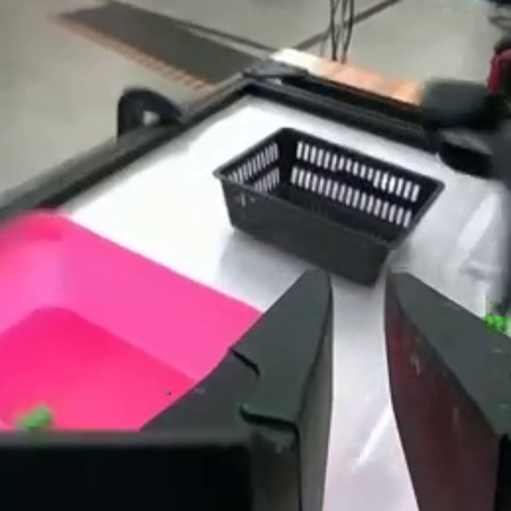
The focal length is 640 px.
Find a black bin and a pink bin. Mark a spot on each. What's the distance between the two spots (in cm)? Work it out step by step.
Black bin: at (329, 228), depth ≈ 45.7 cm
Pink bin: at (46, 321), depth ≈ 40.7 cm
Offset across the image ≈ 19.2 cm
Depth offset = 45.7 − 40.7 = 5.0 cm
Straight-line distance = √(offset across the image² + depth offset²) = √(19.2² + 5.0²) = 19.8 cm
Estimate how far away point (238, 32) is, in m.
3.488
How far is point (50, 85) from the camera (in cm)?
268.0
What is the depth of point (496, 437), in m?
0.061
